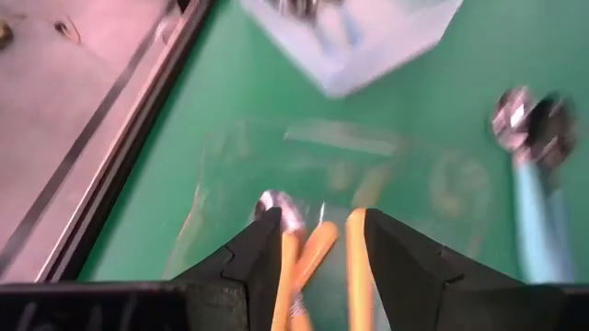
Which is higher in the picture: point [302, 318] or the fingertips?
The fingertips.

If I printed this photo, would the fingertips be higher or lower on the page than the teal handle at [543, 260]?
Higher.

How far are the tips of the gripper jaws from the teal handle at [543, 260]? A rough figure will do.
21 cm.

